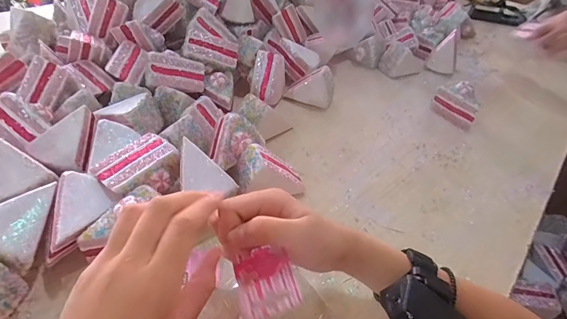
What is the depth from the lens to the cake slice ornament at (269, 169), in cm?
42.9
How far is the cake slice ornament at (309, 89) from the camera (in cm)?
61.1
